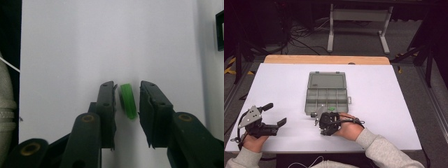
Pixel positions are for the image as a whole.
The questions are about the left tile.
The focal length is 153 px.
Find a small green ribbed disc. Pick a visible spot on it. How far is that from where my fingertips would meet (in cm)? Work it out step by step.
Where the fingertips would meet: at (125, 92), depth ≈ 11.2 cm
Small green ribbed disc: at (128, 101), depth ≈ 10.7 cm
Forward = object depth − fingertip depth = 10.7 − 11.2 = -0.5 cm
Right of the fingertips ≈ 0.1 cm
Down from the fingertips ≈ 0.6 cm
Straight-line distance = √(forward² + right² + down²) = √((-0.5)² + 0.1² + 0.6²) = 0.8 cm
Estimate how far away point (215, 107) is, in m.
0.112
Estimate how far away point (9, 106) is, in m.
0.147
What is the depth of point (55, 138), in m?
0.112
